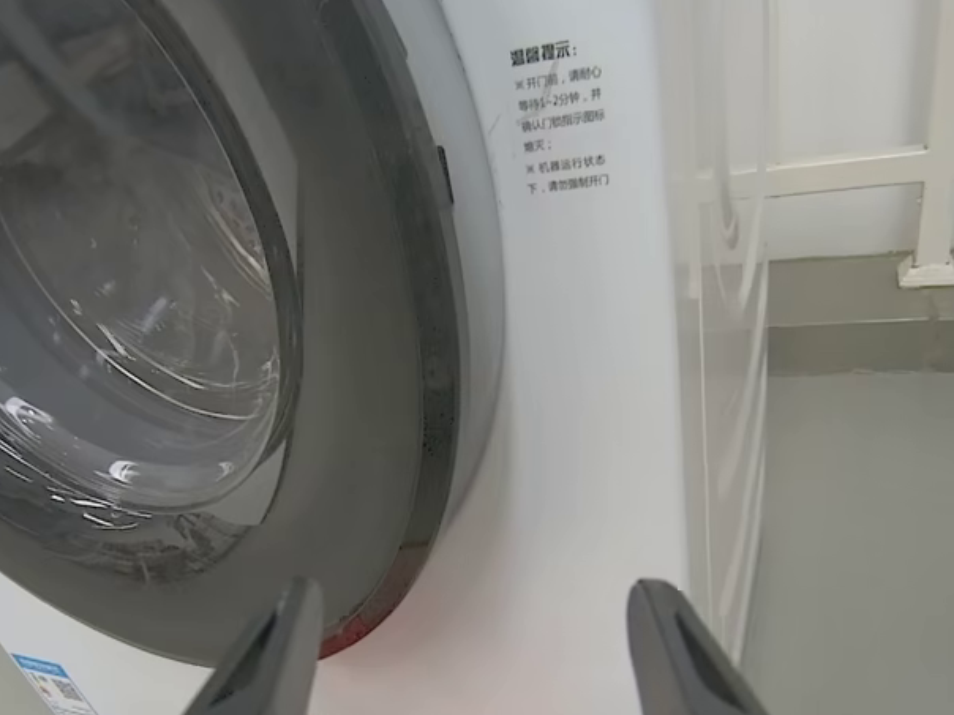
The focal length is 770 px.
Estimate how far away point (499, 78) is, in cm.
26.5
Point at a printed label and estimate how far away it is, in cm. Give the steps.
Location: (558, 79)
Opposite edges: (518, 122), (605, 112)
Span in pixels = √((605 - 518)² + (122 - 112)²) = 88 px
True span ≈ 3.0 cm
Depth = focal length × true span / span in pixels = 770 × 3.0 / 88 = 26.2 cm
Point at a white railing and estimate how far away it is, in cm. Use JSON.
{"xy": [937, 163], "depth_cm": 95.8}
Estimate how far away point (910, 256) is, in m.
1.05
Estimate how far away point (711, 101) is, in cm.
33.0
